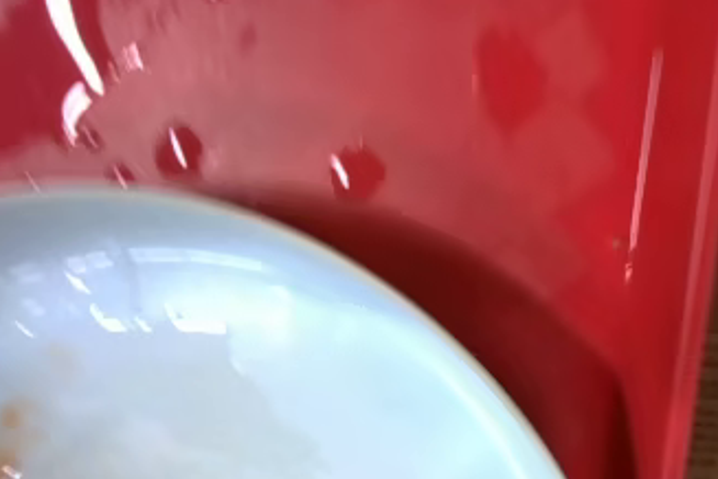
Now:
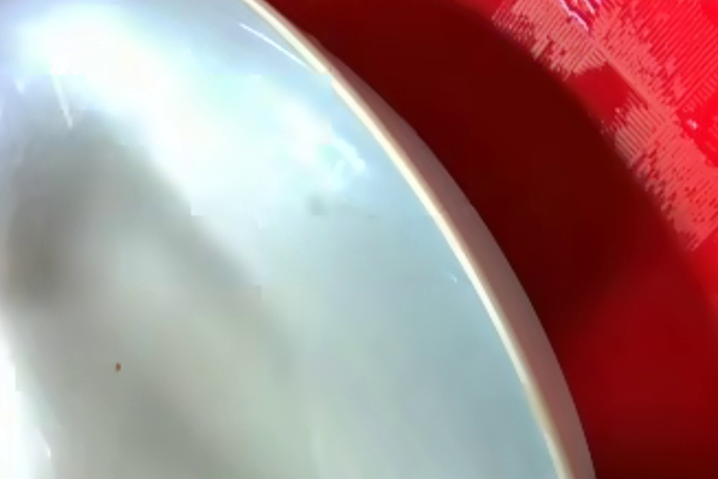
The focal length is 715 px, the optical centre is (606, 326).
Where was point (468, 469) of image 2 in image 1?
out of view
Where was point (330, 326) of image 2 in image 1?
out of view
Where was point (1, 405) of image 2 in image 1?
out of view
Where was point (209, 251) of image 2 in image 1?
out of view
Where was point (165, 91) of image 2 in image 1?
out of view
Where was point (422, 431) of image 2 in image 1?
out of view
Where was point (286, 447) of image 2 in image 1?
out of view
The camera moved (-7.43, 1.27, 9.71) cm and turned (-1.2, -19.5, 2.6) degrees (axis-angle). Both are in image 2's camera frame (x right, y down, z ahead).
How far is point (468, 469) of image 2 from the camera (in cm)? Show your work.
Same point in image 1: out of view, so can't triangulate
Depth ≈ 10.0 cm
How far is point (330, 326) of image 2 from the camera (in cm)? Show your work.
Same point in image 1: out of view, so can't triangulate
Depth ≈ 10.4 cm
